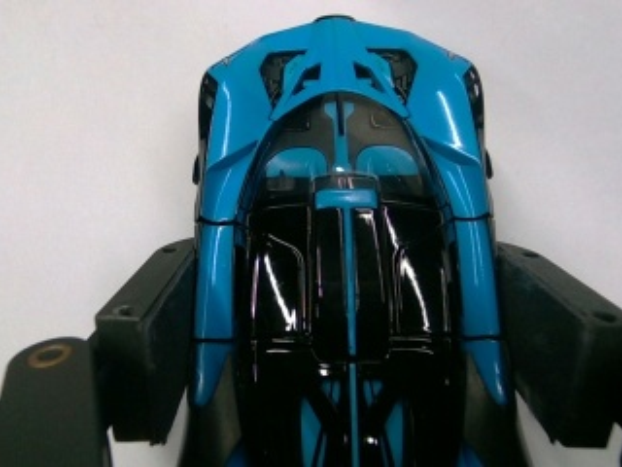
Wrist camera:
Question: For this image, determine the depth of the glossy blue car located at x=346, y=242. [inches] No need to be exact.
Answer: 3

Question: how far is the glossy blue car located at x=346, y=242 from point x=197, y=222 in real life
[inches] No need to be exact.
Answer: 1

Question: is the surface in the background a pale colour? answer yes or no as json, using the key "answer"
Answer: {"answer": "yes"}

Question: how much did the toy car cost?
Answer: can't tell from a photo

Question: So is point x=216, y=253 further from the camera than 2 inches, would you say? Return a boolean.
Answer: True

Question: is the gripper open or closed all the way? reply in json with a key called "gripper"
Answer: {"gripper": "open"}

